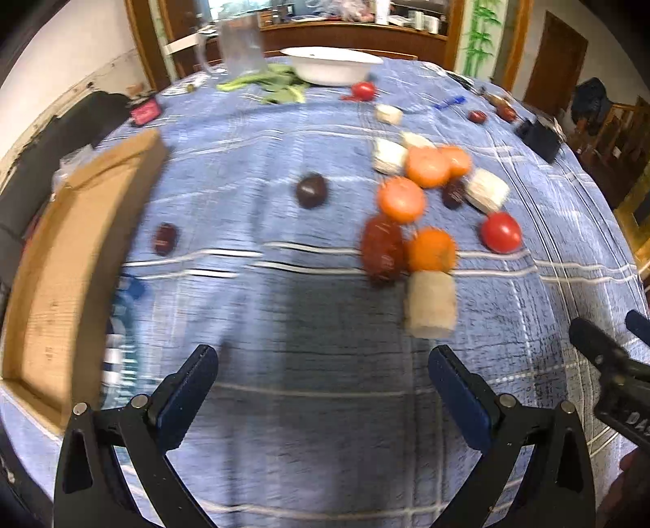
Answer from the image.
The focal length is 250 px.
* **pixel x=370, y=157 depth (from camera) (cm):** 20.3
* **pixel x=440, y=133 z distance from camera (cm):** 23.3
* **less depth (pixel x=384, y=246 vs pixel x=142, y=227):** pixel x=384, y=246
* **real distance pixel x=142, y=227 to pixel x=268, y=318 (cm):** 15.3
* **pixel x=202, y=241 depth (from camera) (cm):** 16.3
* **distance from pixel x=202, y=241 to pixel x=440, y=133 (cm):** 27.1
